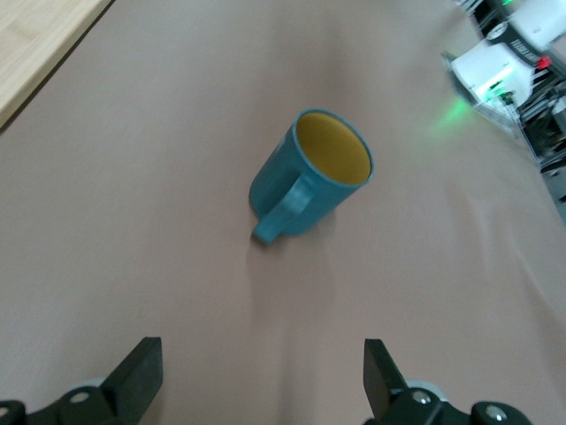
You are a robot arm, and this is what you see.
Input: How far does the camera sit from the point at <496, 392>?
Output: 367 mm
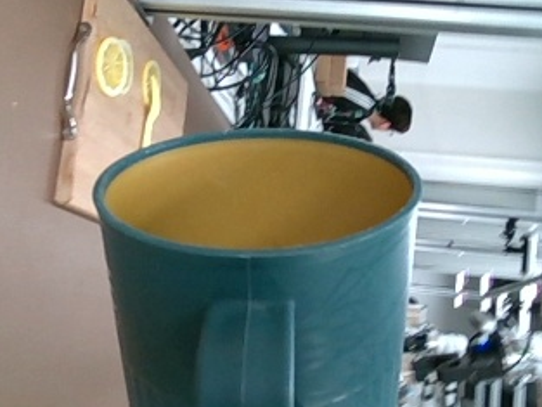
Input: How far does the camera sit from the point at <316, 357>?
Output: 142 mm
